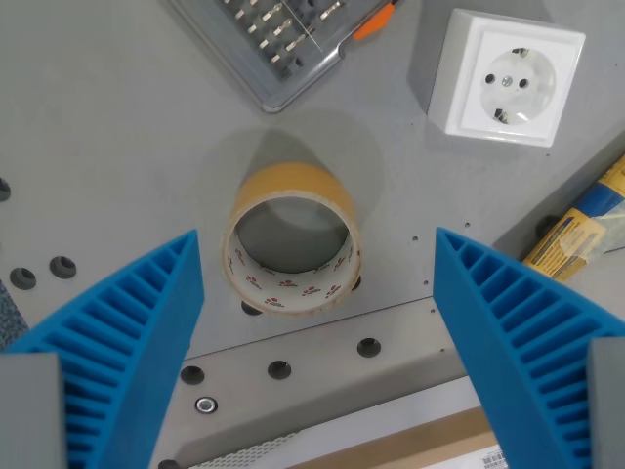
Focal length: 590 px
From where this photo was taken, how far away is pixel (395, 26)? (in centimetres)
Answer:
34.6 centimetres or so.
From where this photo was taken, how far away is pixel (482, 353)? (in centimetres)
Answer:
12.2 centimetres or so.
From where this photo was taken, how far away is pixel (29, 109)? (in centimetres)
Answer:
36.1 centimetres or so.
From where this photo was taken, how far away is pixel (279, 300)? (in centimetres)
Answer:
38.0 centimetres or so.
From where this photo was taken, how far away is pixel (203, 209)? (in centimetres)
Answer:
39.4 centimetres or so.
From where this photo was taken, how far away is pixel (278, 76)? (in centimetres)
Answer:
34.3 centimetres or so.
